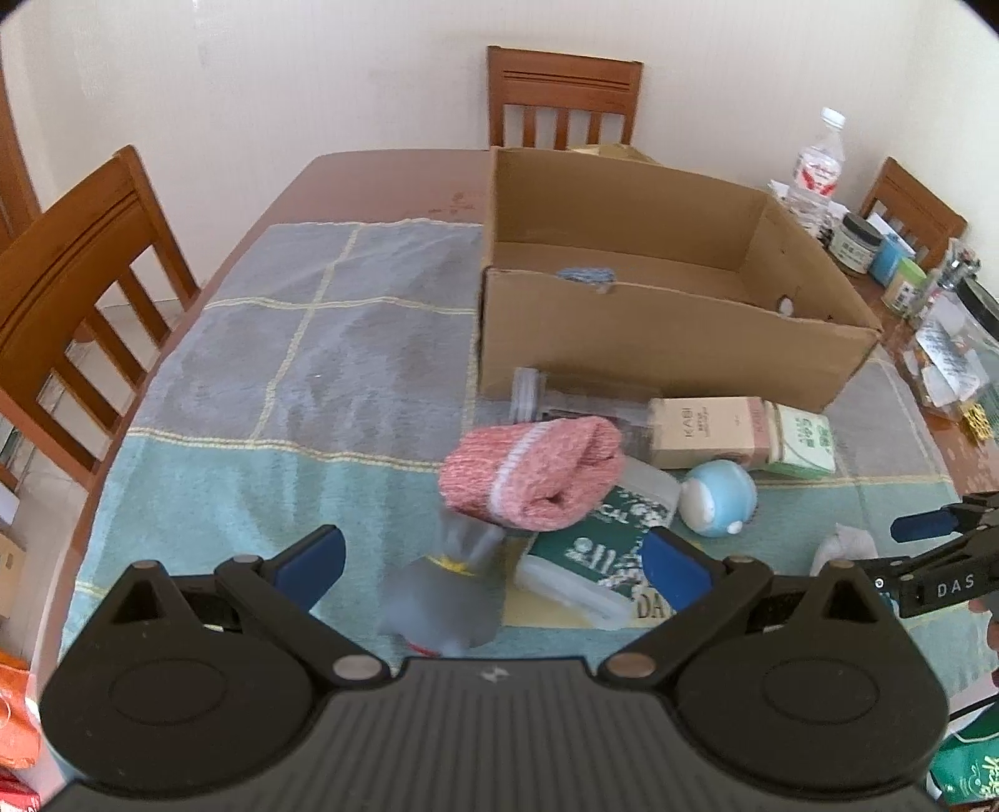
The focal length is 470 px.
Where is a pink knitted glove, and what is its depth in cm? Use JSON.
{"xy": [525, 475], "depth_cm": 19.6}
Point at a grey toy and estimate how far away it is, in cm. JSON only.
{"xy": [442, 601], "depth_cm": 19.7}
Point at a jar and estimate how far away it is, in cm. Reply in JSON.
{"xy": [855, 243], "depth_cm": 48.0}
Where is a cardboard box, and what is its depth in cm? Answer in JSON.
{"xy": [702, 255], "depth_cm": 44.1}
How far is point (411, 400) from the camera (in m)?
0.312
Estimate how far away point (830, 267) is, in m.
0.298
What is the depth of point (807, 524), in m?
0.267
